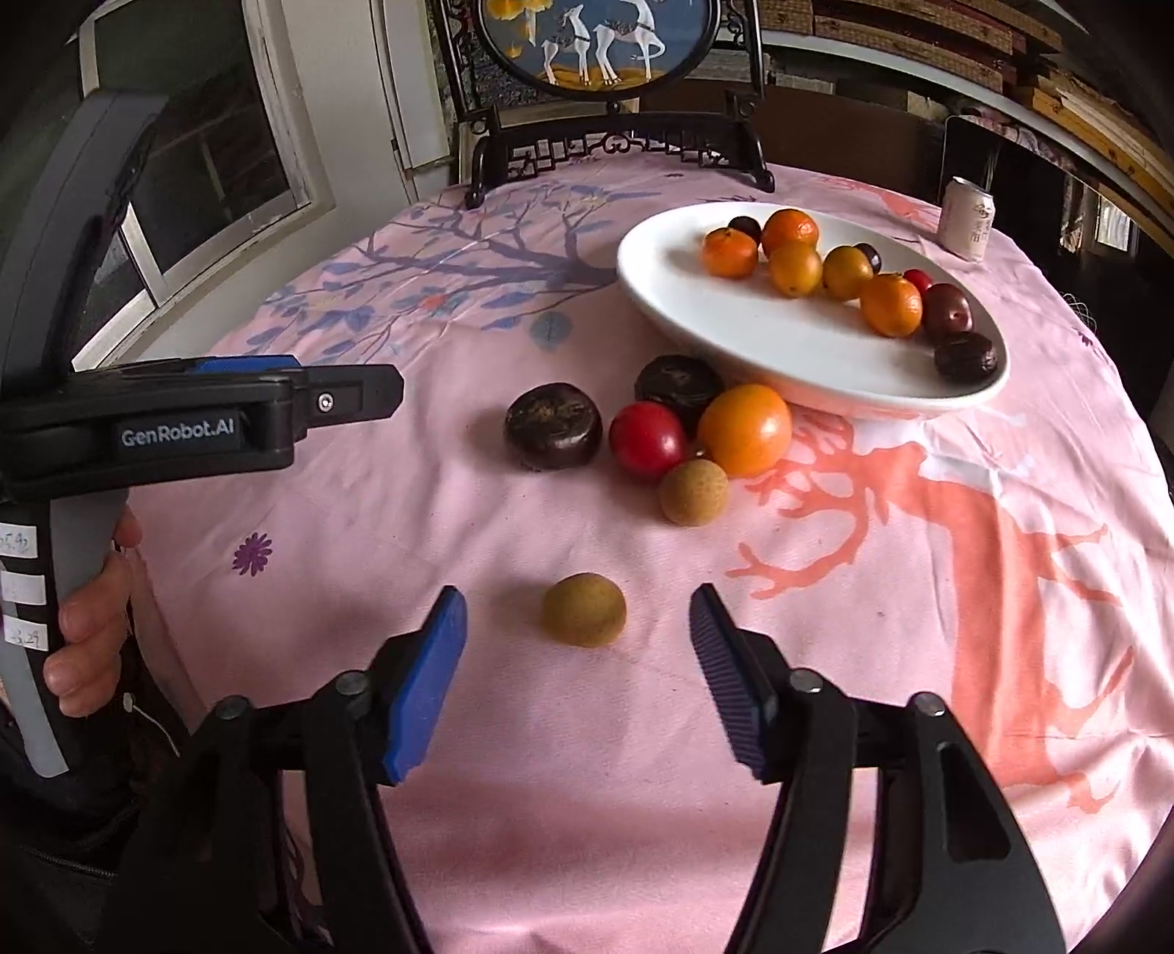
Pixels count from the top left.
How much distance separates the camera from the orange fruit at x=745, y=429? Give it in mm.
156
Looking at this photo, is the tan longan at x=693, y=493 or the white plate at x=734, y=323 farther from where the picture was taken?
white plate
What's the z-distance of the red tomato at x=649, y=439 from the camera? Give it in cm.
16.5
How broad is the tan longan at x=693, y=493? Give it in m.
0.025
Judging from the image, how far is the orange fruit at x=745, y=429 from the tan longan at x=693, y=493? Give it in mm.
32
